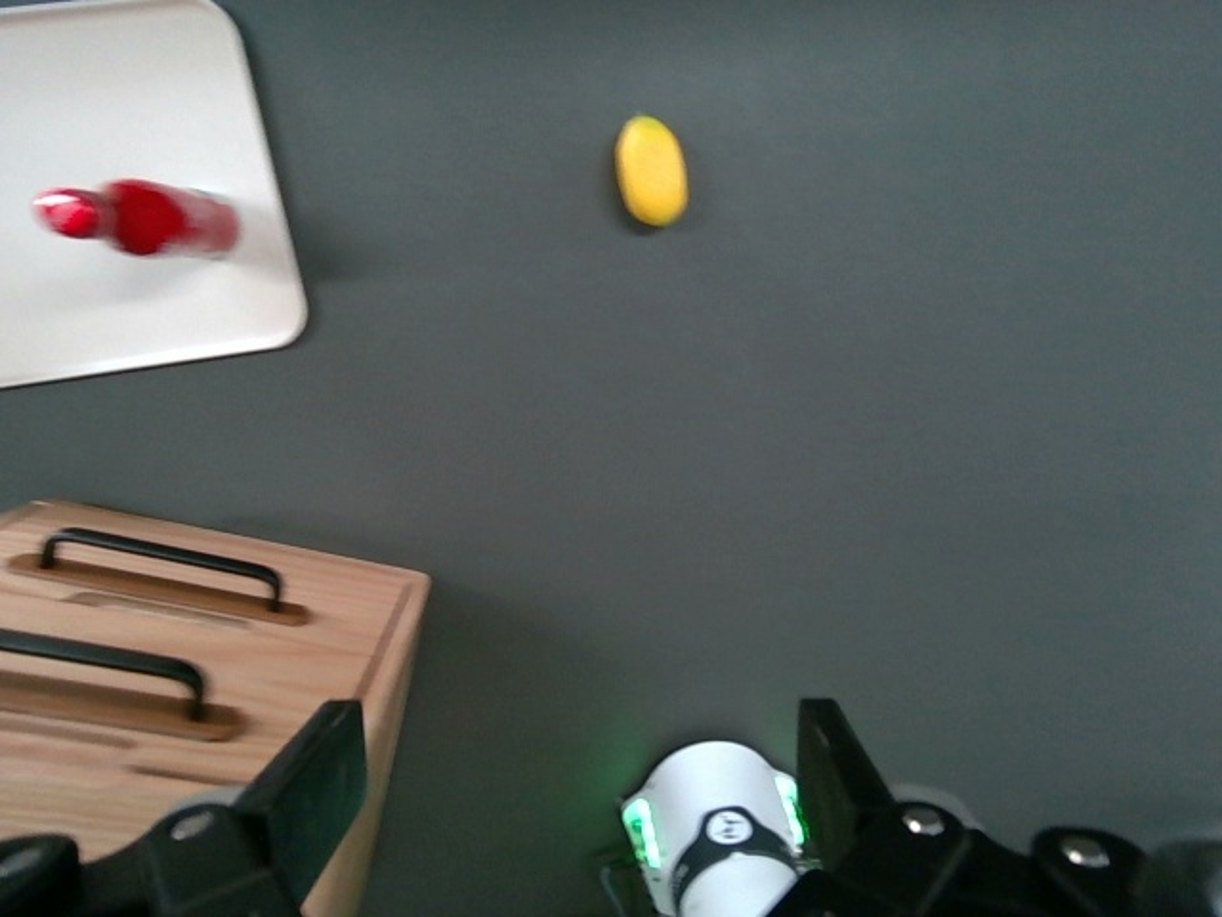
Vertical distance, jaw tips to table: 51.5 cm
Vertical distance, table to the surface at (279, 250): 0.0 cm
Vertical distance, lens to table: 65.1 cm
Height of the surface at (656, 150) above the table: 4.1 cm
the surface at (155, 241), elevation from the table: 13.3 cm
